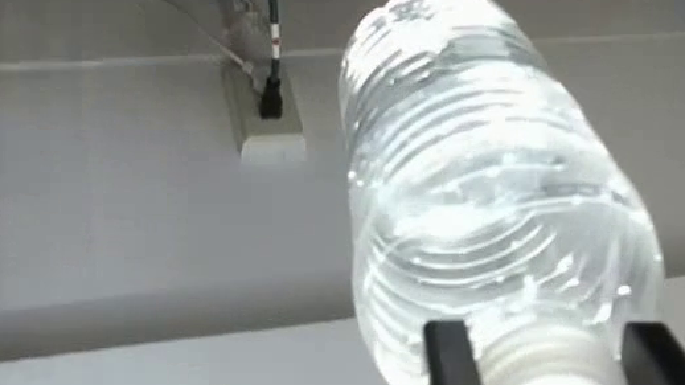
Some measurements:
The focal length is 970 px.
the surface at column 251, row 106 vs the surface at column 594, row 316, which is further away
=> The surface at column 251, row 106
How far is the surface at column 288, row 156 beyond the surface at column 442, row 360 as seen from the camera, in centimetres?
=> About 84.0 centimetres
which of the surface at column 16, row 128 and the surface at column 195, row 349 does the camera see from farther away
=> The surface at column 16, row 128
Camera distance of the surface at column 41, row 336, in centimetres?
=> About 83.2 centimetres
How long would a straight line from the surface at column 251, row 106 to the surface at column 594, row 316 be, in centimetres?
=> About 85.1 centimetres
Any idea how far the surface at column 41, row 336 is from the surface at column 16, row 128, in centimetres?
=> About 24.7 centimetres
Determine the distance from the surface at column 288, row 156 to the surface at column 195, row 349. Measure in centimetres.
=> About 25.9 centimetres
